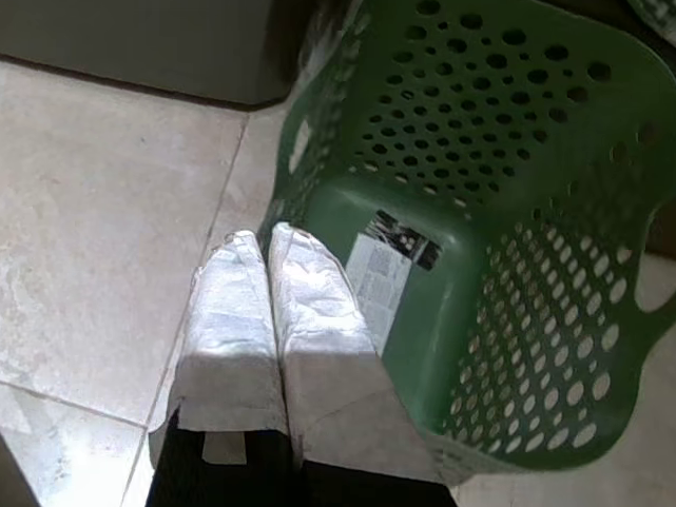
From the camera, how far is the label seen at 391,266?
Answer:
83.8 centimetres.
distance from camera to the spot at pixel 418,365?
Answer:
80.3 centimetres.
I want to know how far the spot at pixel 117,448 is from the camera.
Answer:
67.6 centimetres.
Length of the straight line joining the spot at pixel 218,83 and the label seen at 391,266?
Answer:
29.9 centimetres.
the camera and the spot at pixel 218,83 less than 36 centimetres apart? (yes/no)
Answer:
No.
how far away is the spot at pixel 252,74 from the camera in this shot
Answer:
79.4 centimetres.
